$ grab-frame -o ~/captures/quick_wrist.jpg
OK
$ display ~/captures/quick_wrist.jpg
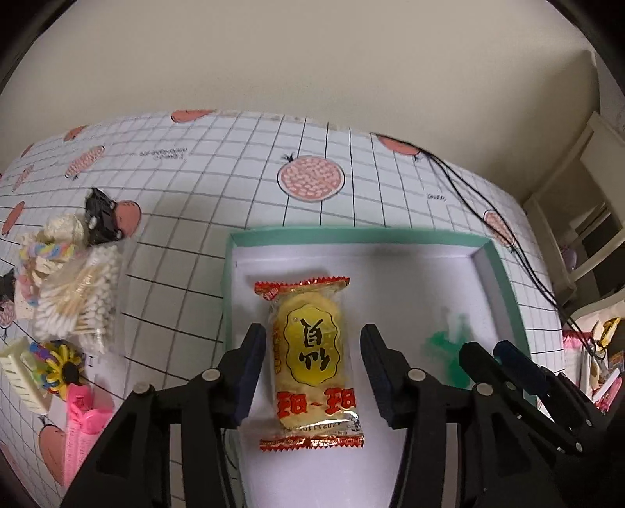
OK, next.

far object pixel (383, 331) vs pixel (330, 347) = pixel (383, 331)
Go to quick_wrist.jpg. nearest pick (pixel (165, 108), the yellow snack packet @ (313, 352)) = the yellow snack packet @ (313, 352)
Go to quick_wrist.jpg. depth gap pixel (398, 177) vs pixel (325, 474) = 14 cm
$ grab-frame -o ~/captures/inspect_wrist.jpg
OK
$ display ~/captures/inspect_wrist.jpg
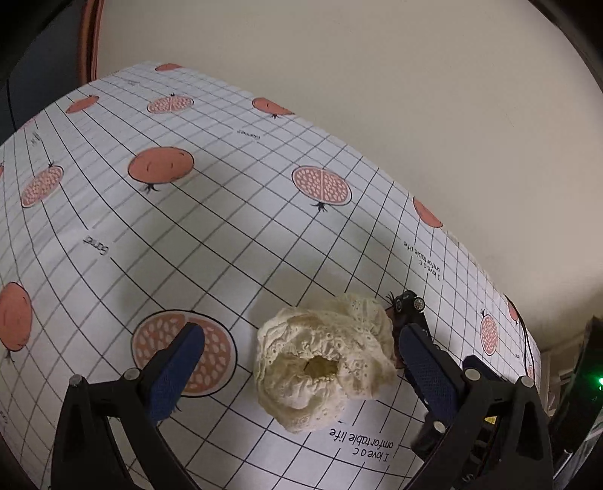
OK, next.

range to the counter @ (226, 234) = 18 cm
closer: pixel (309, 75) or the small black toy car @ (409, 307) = the small black toy car @ (409, 307)
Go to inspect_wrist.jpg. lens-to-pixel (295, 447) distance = 12 cm
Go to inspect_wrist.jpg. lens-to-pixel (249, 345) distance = 15 cm
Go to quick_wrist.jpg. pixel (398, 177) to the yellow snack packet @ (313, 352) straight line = 21 cm
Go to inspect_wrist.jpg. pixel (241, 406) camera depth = 12 cm
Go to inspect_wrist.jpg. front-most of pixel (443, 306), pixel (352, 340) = pixel (352, 340)
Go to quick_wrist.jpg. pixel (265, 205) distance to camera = 19 cm
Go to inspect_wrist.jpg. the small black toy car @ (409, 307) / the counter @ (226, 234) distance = 16 cm
